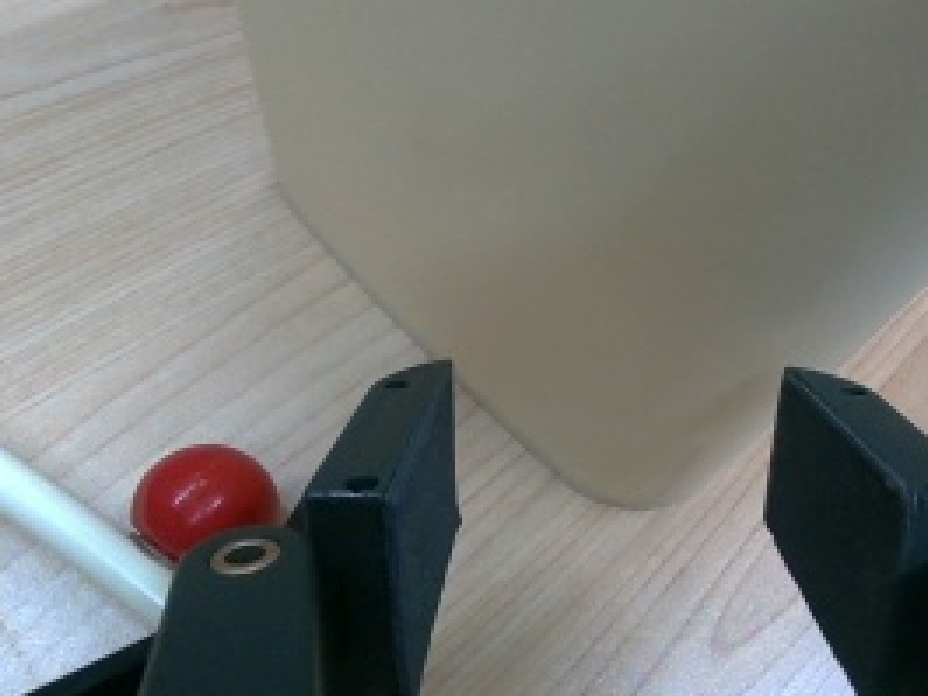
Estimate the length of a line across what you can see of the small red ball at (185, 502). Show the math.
Actual span ~ 2.4 cm
Edge pixels: (131, 524), (264, 470)
Span in pixels = sqrt((264 - 131)**2 + (524 - 470)**2) = 144 px
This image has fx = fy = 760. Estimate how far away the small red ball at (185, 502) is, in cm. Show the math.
Distance = focal length * actual span / span in pixels = 760 * 2.4 / 144 = 12.7 cm
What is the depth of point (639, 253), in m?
0.108
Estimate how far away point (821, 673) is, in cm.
15.9
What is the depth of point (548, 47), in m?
0.097
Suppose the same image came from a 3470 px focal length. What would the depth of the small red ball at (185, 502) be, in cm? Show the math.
Distance = focal length * actual span / span in pixels = 3470 * 2.4 / 144 = 57.8 cm
